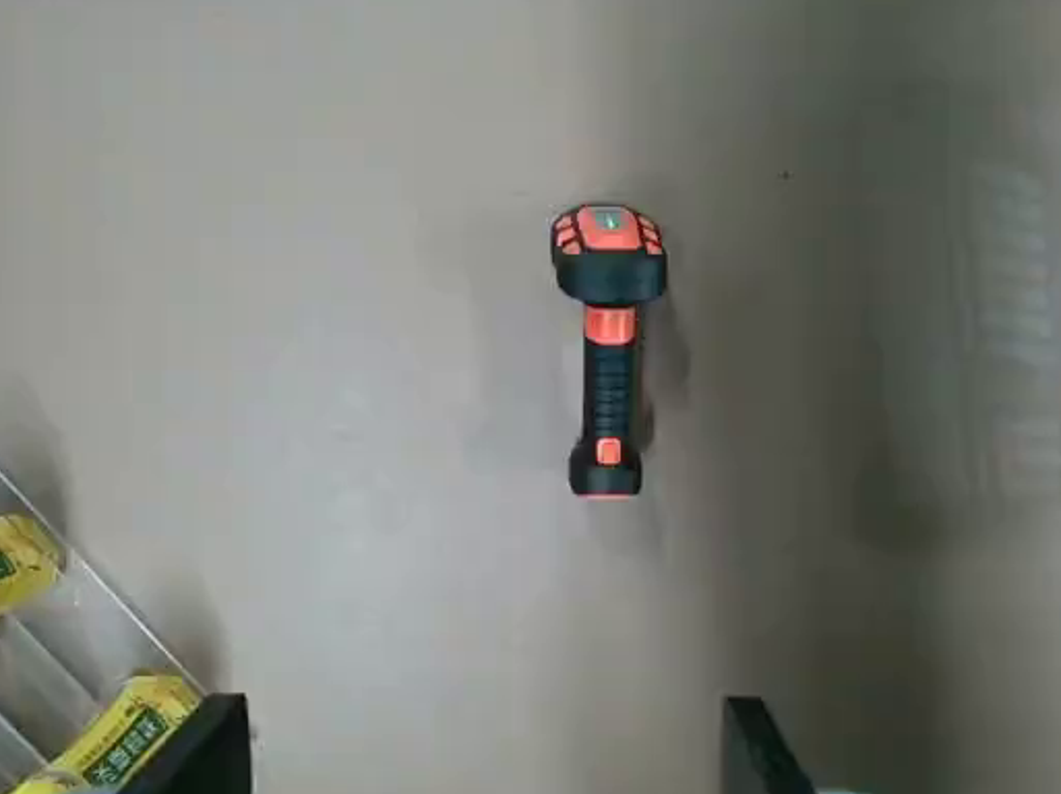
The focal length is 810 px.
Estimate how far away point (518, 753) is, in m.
0.62
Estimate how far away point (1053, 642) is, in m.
0.61
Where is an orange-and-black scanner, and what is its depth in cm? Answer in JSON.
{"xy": [609, 259], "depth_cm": 47.5}
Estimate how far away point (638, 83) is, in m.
0.55
